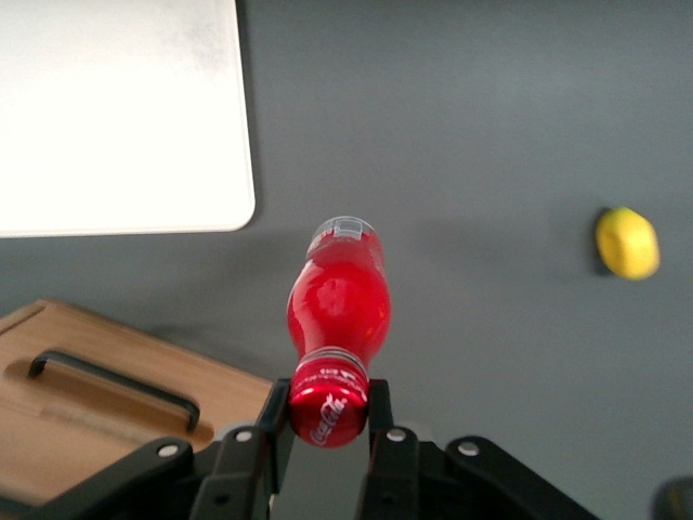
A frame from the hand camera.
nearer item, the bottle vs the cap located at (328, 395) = the cap
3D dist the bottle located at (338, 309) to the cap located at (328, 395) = 5 cm
